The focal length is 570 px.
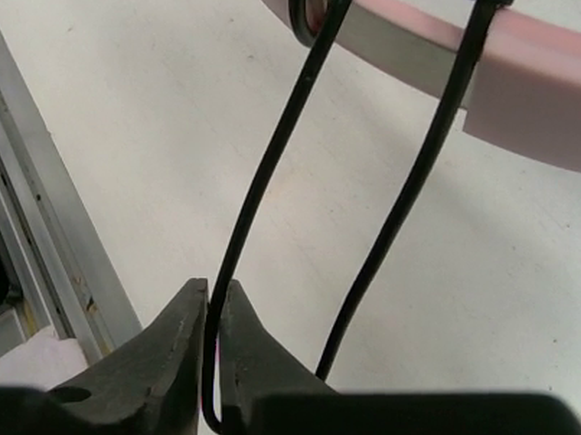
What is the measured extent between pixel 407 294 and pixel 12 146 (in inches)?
10.95

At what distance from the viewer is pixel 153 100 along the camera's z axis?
34.8 centimetres

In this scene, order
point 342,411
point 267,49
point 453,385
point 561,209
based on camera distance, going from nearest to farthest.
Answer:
1. point 342,411
2. point 453,385
3. point 561,209
4. point 267,49

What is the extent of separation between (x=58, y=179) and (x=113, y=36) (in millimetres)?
105

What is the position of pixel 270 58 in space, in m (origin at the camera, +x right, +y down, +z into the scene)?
(-0.013, -0.096, 0.342)

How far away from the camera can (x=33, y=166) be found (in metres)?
0.362

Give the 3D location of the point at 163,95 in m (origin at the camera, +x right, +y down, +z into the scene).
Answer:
(-0.079, -0.076, 0.348)

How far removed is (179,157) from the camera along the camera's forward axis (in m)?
0.328

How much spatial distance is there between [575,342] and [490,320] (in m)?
0.035

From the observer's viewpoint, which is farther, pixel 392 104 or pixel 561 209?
pixel 392 104

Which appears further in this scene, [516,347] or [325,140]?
[325,140]

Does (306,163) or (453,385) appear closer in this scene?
(453,385)

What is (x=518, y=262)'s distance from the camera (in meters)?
0.270

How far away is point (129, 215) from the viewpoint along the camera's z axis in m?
0.320

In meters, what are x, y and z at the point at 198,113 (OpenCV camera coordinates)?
(-0.056, -0.063, 0.338)

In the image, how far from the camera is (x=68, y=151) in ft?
1.138

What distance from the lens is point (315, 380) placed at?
0.086 metres

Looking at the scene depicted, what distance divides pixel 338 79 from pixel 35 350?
228 mm

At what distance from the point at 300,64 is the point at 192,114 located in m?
0.070

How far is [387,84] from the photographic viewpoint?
0.319m

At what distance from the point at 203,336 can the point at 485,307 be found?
0.190 meters

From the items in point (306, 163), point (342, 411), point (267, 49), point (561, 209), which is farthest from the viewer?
point (267, 49)

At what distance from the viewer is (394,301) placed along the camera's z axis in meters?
0.273
